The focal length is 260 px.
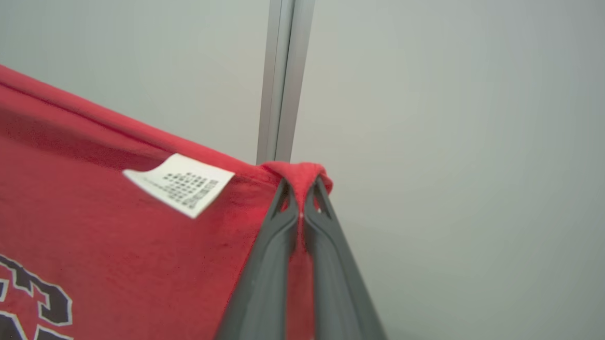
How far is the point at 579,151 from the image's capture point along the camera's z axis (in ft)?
1.298

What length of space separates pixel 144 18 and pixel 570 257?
920 mm

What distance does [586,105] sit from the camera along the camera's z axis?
367mm

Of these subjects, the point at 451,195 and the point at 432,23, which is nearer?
the point at 432,23

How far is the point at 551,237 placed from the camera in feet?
1.525

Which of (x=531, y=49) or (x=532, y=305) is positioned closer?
(x=531, y=49)

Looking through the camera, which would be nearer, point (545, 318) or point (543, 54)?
point (543, 54)

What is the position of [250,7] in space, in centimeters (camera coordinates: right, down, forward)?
(-8.3, -26.1, 39.8)

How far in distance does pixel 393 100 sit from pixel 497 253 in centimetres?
38.0

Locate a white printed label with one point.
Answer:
(180, 185)

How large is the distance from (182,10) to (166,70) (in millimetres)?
114

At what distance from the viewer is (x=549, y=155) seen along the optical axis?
0.408m

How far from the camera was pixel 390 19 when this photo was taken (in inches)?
14.74

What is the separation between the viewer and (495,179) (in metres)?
0.442

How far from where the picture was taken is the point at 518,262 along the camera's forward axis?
1.633 ft

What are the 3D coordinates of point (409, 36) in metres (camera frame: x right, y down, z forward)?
(0.163, -0.204, 0.379)

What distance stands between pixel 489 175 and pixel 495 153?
4.2 centimetres

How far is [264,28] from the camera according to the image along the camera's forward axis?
0.409 m
